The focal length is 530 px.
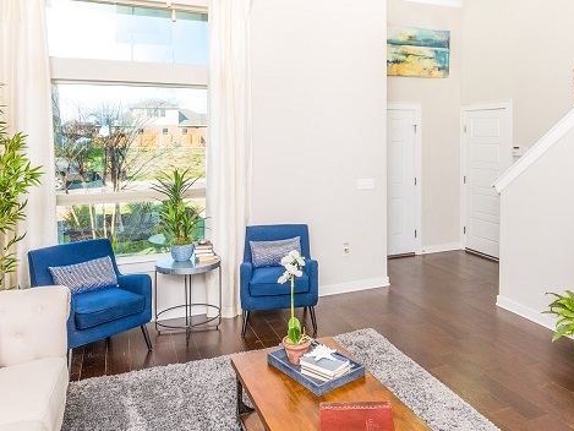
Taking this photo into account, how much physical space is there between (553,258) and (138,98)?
4076 millimetres

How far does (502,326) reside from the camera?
462cm

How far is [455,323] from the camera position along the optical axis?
4.75 m

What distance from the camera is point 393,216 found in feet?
25.5

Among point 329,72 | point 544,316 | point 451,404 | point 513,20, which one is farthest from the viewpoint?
point 513,20

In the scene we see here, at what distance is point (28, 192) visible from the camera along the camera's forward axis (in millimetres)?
4509

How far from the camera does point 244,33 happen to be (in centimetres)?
520

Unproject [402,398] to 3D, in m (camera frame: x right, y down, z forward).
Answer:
(0.73, 1.16, 3.31)

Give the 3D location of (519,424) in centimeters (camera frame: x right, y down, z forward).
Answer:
(135, 121, 296)

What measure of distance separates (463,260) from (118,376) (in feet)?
17.1

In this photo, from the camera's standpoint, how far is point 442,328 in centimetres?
463

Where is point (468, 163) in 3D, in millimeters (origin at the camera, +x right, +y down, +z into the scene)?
(2827, -811, 8031)

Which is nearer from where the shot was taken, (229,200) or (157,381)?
(157,381)

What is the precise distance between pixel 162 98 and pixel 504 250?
368 cm

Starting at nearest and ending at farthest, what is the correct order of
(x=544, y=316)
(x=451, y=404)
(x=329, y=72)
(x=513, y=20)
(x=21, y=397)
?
(x=21, y=397)
(x=451, y=404)
(x=544, y=316)
(x=329, y=72)
(x=513, y=20)

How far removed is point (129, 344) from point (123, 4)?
3051mm

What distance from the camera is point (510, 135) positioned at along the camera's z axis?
7.15 m

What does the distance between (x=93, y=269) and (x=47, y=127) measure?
4.27ft

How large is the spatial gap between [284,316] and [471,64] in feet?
16.6

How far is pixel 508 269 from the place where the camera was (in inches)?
201

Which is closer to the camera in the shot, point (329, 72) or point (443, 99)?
point (329, 72)

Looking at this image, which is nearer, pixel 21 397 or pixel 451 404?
pixel 21 397

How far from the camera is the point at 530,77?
677 cm
